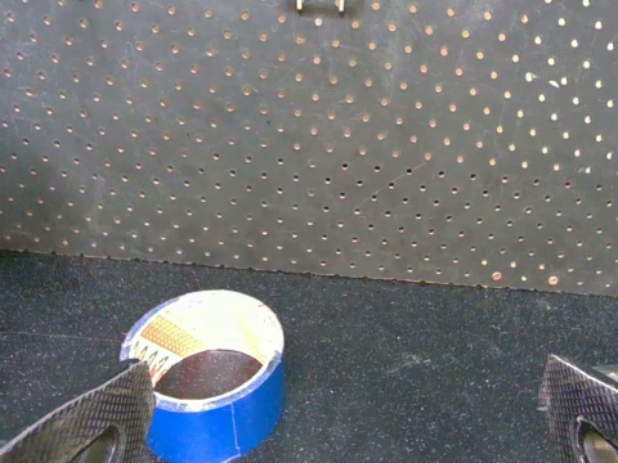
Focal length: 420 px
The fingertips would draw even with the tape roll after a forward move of 0.066 m.
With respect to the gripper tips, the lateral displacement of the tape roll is 0.070 m to the left.
